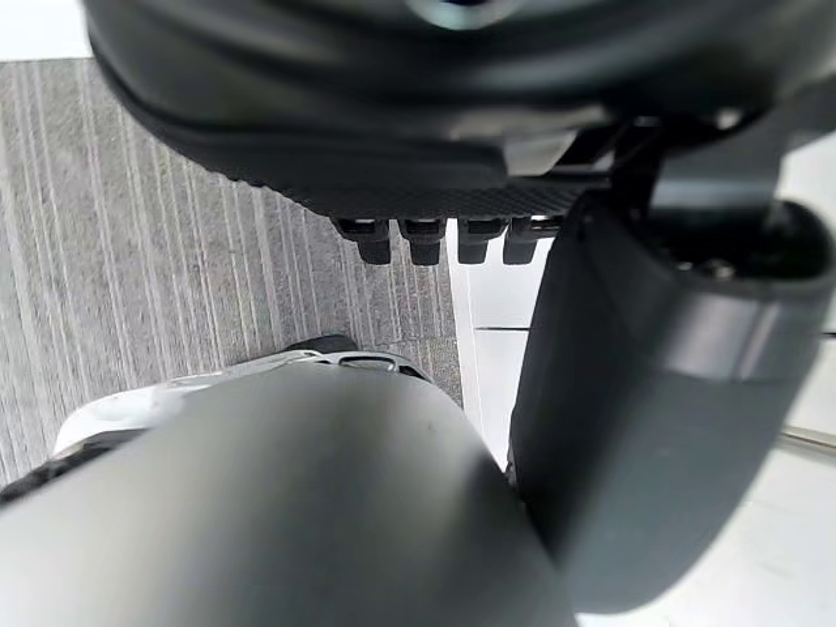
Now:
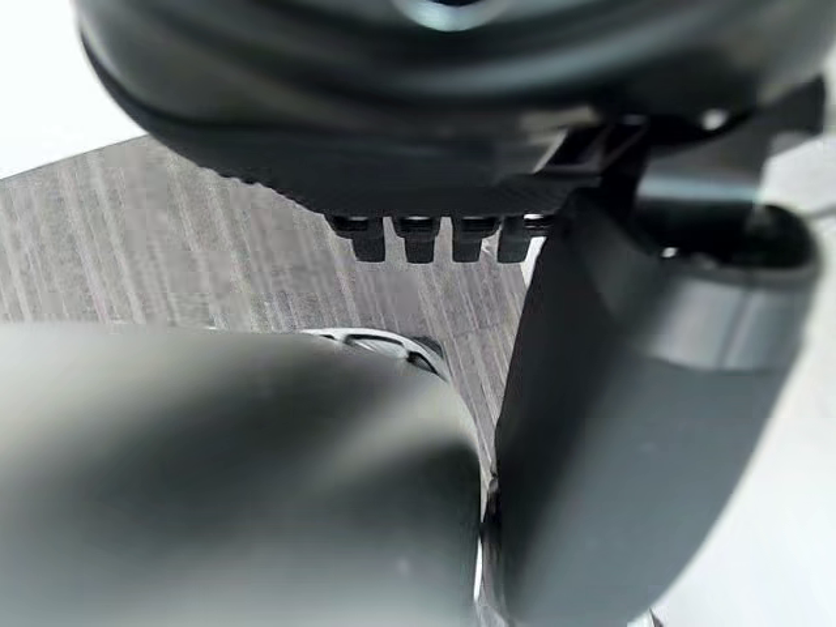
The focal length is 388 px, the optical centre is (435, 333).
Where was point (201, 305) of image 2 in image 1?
[95, 264]
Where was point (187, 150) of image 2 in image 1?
on the gripper
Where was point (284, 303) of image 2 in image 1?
[196, 280]
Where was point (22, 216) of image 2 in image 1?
out of view
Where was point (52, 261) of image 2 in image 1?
out of view
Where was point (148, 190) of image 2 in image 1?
[53, 122]
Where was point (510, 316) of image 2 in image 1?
[435, 334]
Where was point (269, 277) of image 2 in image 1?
[183, 248]
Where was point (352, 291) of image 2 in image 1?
[276, 281]
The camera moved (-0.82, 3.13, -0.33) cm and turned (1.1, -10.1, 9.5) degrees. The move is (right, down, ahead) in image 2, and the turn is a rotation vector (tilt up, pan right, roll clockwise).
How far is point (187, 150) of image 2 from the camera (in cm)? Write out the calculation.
Match in image 1: it moves with the camera, so can't triangulate
Estimated depth ~ 5.7 cm
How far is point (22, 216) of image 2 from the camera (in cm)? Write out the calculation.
Match in image 1: out of view, so can't triangulate
Estimated depth ~ 61.1 cm
